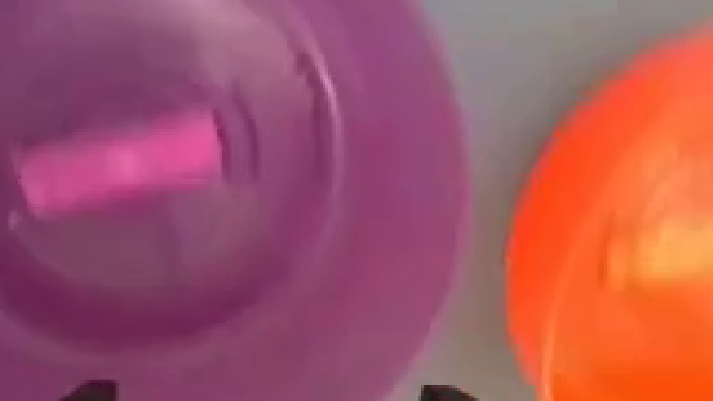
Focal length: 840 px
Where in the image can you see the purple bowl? (114, 164)
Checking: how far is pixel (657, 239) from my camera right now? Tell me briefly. The distance between the lens and pixel (657, 239) is 213 mm.
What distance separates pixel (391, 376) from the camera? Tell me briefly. From the lens, pixel (391, 376) is about 210 mm away.
